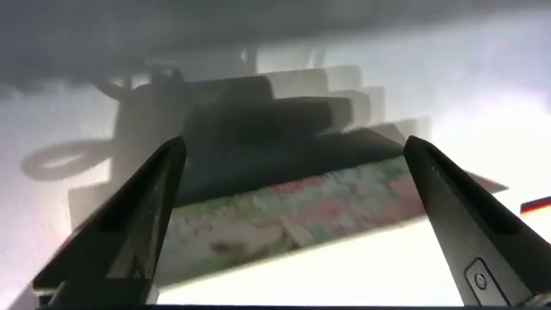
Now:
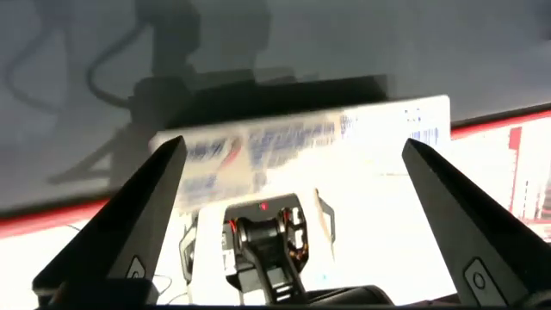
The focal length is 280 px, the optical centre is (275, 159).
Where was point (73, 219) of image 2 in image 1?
out of view
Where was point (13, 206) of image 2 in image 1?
out of view
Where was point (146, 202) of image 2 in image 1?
on the gripper
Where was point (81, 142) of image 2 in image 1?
out of view
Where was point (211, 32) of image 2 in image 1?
[138, 93]
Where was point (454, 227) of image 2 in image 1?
on the gripper
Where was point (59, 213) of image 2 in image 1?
out of view
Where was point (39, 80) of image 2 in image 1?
out of view
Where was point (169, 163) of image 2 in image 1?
on the gripper
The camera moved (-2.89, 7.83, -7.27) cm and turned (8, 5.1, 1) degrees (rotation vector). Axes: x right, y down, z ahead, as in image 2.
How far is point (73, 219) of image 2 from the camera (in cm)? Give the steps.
Match in image 1: out of view, so can't triangulate
Estimated depth ~ 18.4 cm
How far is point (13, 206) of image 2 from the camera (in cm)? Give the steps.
Match in image 1: out of view, so can't triangulate
Estimated depth ~ 17.4 cm
